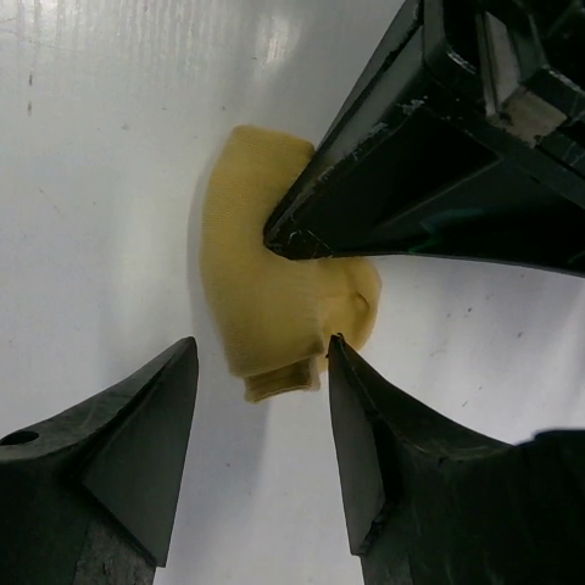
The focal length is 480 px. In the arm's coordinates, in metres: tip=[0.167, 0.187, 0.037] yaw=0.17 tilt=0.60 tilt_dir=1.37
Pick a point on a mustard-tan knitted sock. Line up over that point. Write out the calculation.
Mustard-tan knitted sock: at (277, 307)
Spot straight below the gripper: (252, 331)
Gap right in the image ≈ 0.009 m
Gap up in the image ≈ 0.009 m
Image right, in the arm's axes = (cos(yaw), sin(yaw)) = (cos(0.17), sin(0.17)) = (0.986, 0.169)
Image up, in the arm's axes = (-sin(yaw), cos(yaw)) = (-0.169, 0.986)
Move = gap right × image right + gap up × image up = 0.009 × (0.986, 0.169) + 0.009 × (-0.169, 0.986) = (0.007, 0.010) m
Target = tip + move = (0.167, 0.187) + (0.007, 0.010) = (0.174, 0.197) m
Length of the move = √(0.007² + 0.010²) = 0.012 m
Lined up already (within 0.02 m)? 0.012 < 0.02, so yes
